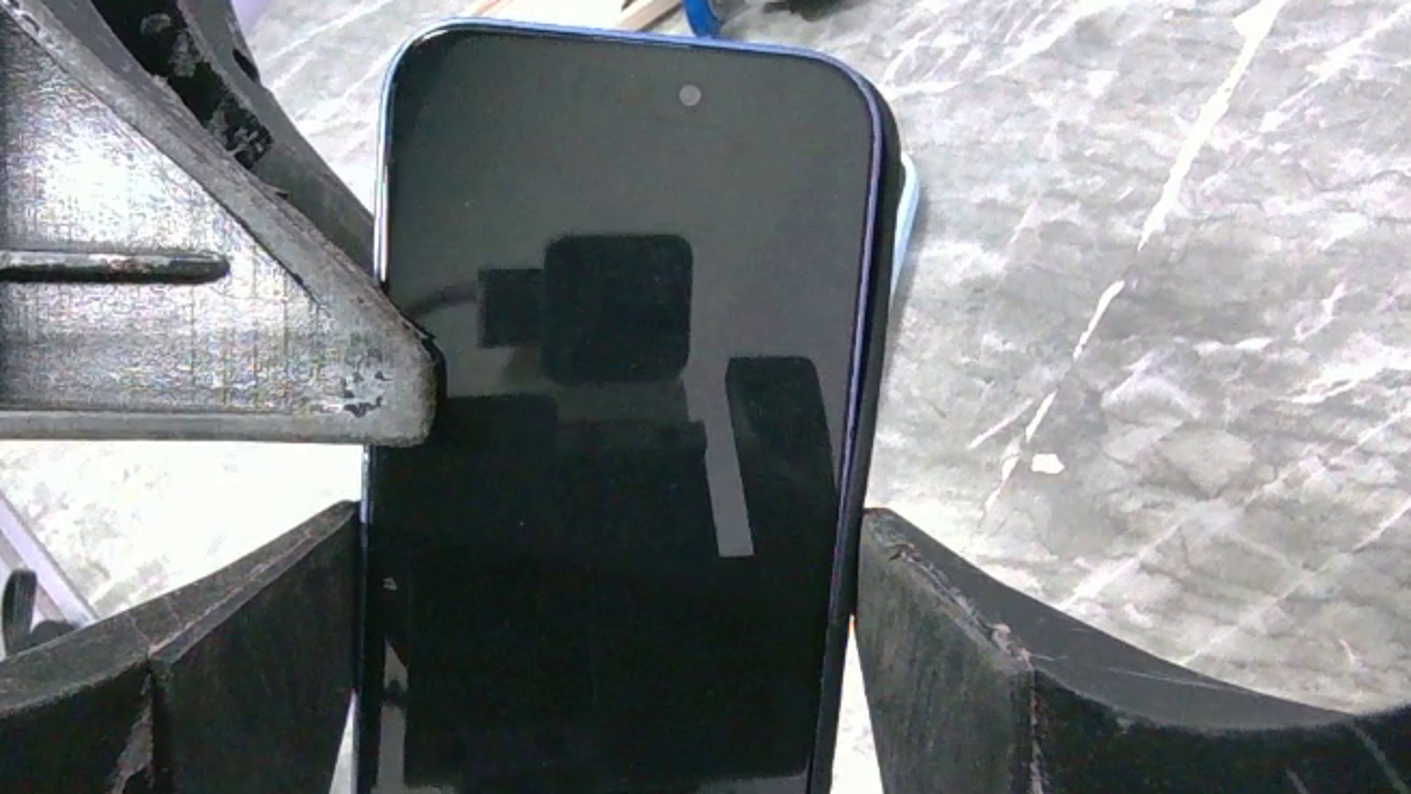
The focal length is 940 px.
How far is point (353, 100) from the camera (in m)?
0.486
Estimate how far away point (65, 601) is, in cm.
44.4
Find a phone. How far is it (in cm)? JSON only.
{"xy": [639, 183], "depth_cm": 13.1}
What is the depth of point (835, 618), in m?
0.138
